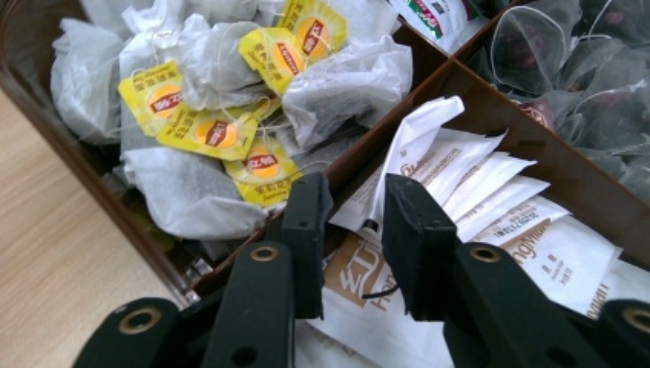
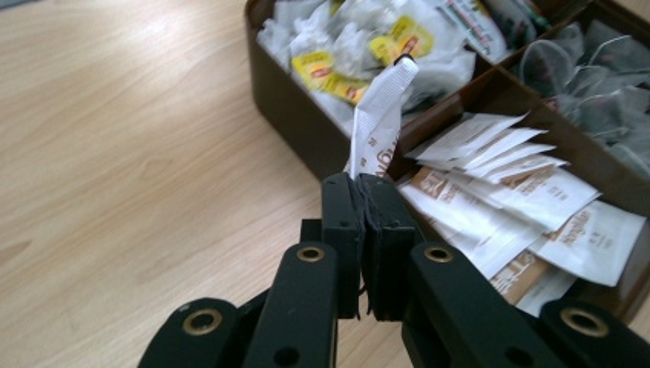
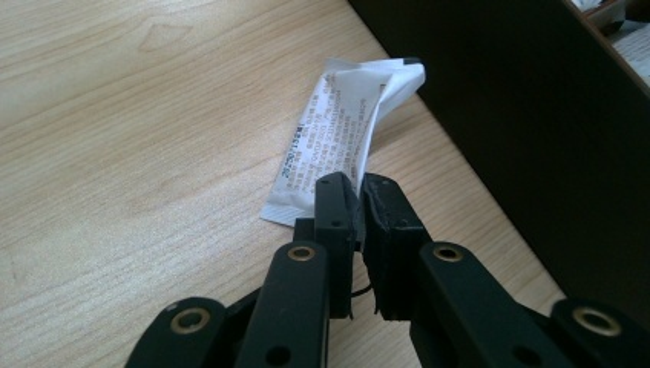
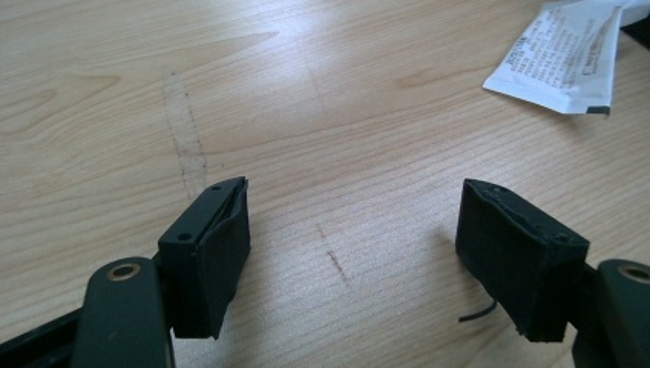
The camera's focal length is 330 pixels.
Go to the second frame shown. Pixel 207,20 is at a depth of twenty-seven centimetres.
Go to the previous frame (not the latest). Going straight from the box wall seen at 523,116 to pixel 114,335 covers fourteen centimetres.
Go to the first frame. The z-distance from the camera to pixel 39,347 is thirteen centimetres.
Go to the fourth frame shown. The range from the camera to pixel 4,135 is thirteen centimetres.
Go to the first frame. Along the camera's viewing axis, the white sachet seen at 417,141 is thirteen centimetres out.
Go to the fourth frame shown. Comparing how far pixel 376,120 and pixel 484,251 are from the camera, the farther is pixel 376,120.
